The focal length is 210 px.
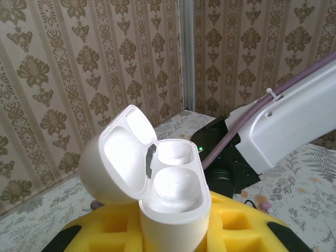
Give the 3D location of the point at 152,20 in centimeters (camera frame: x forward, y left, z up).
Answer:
(69.9, 5.9, 36.3)

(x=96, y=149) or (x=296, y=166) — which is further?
(x=296, y=166)

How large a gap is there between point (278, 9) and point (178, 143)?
69.0 cm

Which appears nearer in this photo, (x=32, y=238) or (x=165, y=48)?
(x=32, y=238)

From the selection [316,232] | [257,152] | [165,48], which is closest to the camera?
[257,152]

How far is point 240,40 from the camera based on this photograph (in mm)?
706

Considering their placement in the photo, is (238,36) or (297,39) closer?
(297,39)

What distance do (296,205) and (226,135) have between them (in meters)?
0.368

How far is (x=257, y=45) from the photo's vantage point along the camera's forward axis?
2.215 ft

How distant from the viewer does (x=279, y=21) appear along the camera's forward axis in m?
0.608

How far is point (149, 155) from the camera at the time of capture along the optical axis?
0.264 feet

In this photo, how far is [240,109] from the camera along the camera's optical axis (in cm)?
23.0

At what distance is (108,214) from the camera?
2.74 inches

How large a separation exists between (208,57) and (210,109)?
231 mm

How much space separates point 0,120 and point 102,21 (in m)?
0.359

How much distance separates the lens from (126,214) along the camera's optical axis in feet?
0.228

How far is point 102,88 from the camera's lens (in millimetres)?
626

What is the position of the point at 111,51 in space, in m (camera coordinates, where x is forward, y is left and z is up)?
(0.615, 0.176, 0.227)

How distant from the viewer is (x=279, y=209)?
439 millimetres

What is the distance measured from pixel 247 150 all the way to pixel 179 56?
730mm

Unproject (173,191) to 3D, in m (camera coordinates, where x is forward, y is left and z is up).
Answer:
(0.066, -0.001, -0.021)

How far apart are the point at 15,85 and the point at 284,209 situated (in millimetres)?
658

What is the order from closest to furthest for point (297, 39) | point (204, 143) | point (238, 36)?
point (204, 143)
point (297, 39)
point (238, 36)
